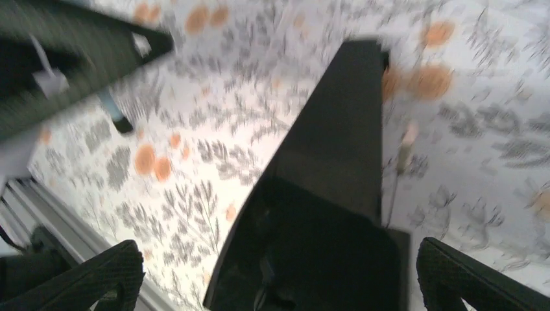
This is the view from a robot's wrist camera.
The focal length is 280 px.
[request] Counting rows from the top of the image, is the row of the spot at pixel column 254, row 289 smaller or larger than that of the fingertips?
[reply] larger
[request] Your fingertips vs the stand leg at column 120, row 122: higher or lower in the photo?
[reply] lower
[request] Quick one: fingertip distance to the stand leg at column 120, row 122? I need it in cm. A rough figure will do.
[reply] 36
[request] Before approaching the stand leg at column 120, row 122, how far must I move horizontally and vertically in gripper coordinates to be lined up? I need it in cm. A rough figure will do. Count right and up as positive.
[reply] (-22, -4)
